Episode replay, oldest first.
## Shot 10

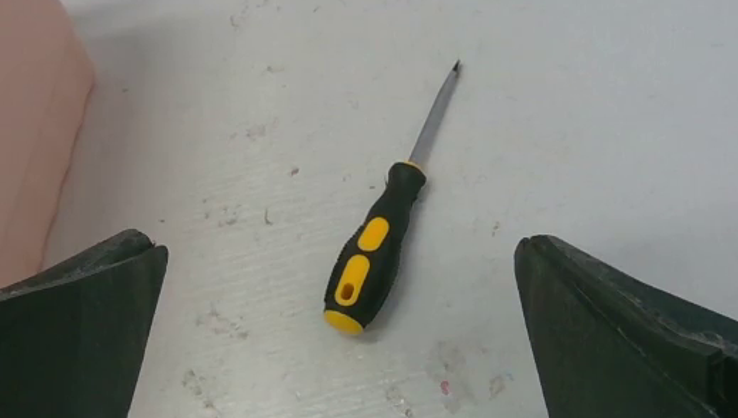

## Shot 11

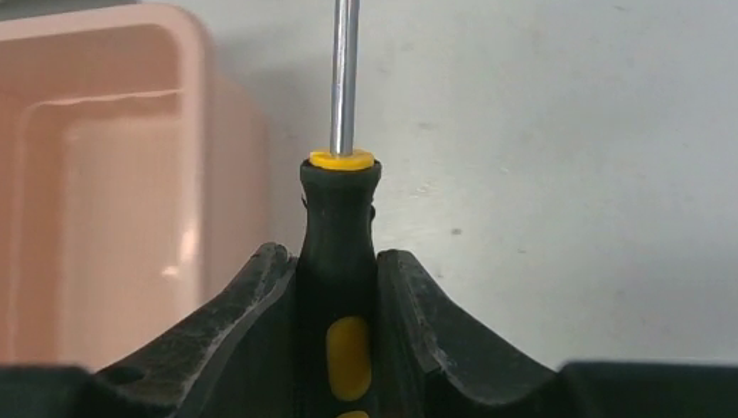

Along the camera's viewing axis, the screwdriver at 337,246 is 13 cm out.
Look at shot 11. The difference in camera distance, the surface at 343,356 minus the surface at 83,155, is -33 cm.
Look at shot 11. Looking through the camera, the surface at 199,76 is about 30 cm away.
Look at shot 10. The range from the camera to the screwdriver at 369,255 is 26 cm.
